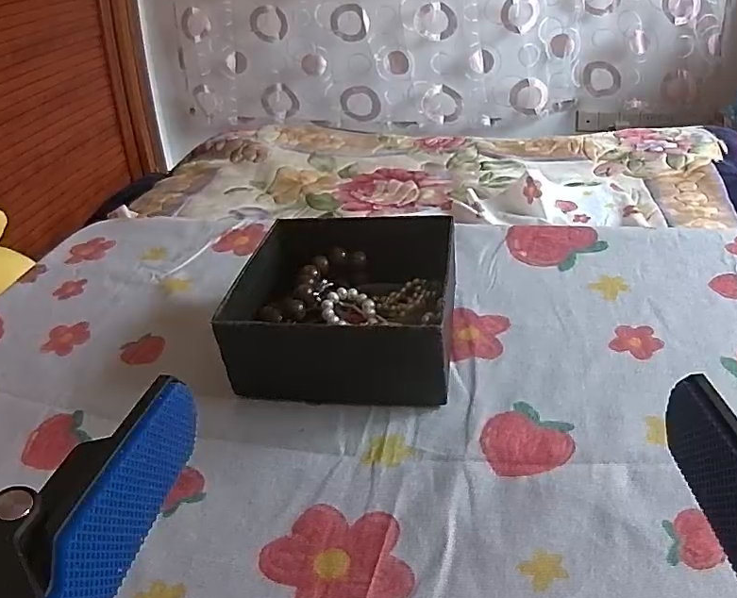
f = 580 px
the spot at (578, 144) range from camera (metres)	1.312
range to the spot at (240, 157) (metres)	1.386
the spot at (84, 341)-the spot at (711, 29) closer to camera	spot at (84, 341)
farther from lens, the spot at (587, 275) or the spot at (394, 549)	spot at (587, 275)
